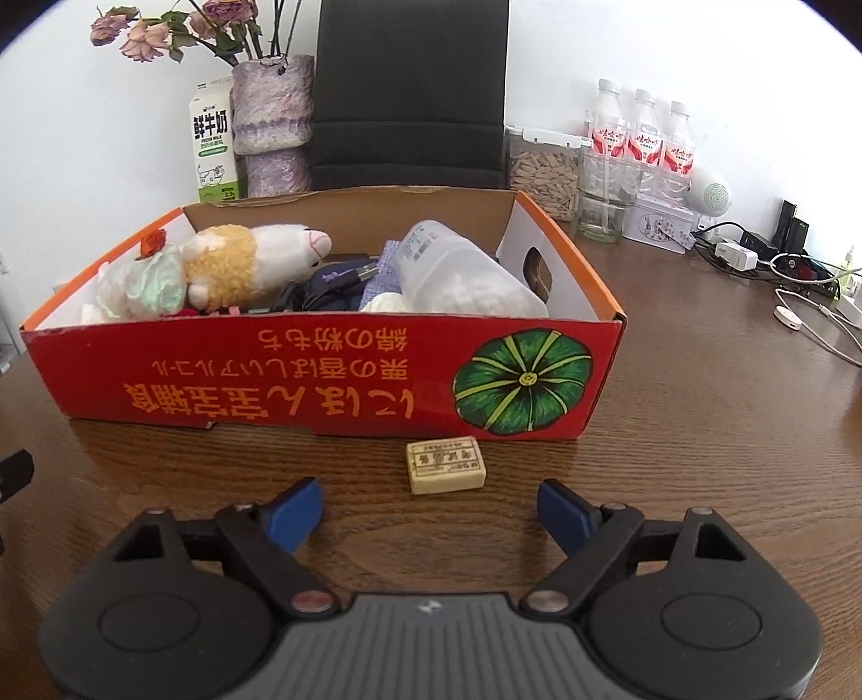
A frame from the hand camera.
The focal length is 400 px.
Query: Suppose the white bottle at 678,159 is dragged straight away from the plush sheep. Which way does it move in the camera's view, right or left?
a: left
b: right
Result: b
Query: Which sits closer to the frame's left border: the white bottle at 678,159 or the plush sheep?
a: the plush sheep
b: the white bottle
Result: a
Query: If this image were split down the middle into two tiles, which tile would hold the part of the milk carton at 216,171, right or left?
a: left
b: right
Result: a
Query: If the milk carton at 216,171 were pushed a little toward the right edge of the frame, would it get farther from the centre?
a: yes
b: no
Result: b
